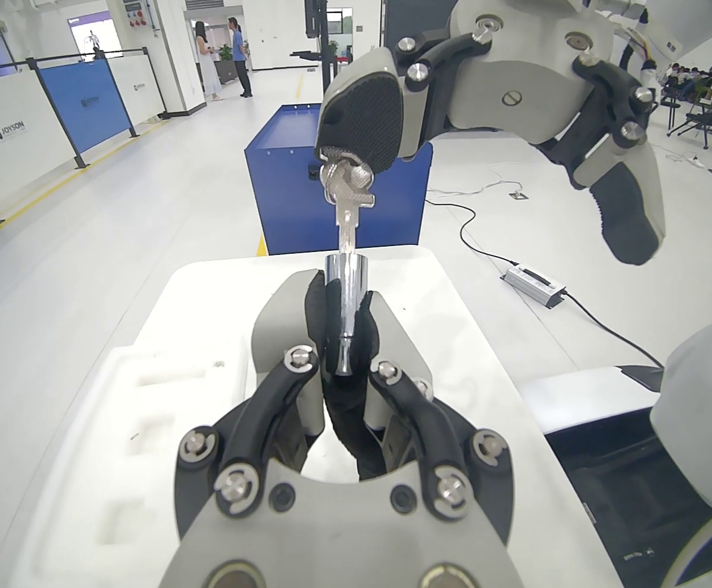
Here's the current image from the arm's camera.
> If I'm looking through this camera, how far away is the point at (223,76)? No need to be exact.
That's 618 cm.
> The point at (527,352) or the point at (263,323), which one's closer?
The point at (263,323) is closest.
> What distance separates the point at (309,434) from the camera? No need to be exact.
About 9 cm from the camera.
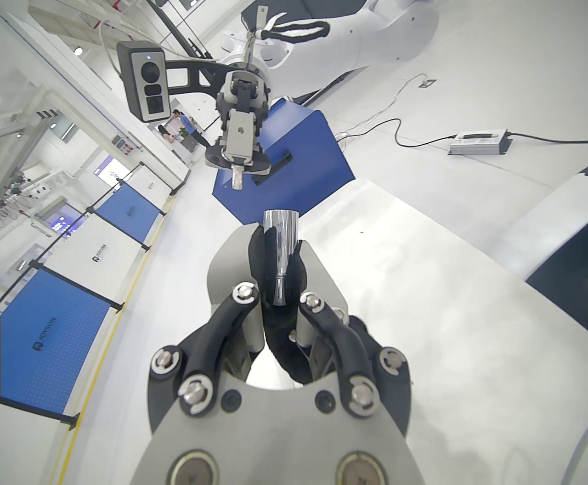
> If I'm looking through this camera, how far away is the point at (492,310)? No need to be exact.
That's 28 cm.
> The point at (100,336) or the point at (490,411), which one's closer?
The point at (490,411) is closest.
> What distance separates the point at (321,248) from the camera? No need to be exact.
About 57 cm from the camera.
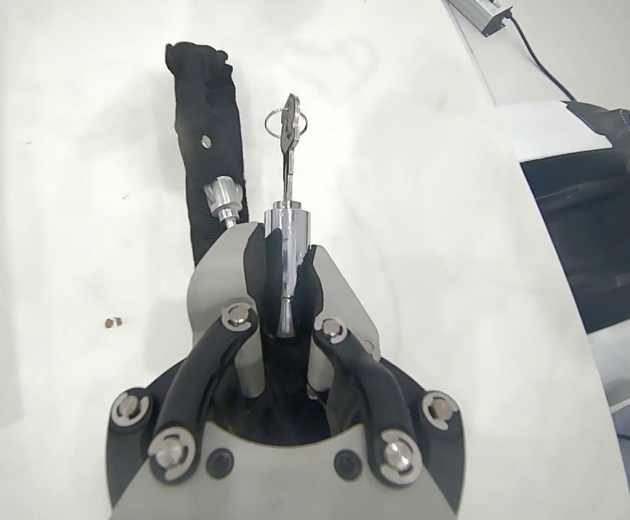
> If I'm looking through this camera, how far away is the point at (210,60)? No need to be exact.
That's 18 cm.
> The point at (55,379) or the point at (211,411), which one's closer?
The point at (211,411) is closest.
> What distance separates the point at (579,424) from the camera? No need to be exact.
About 19 cm from the camera.
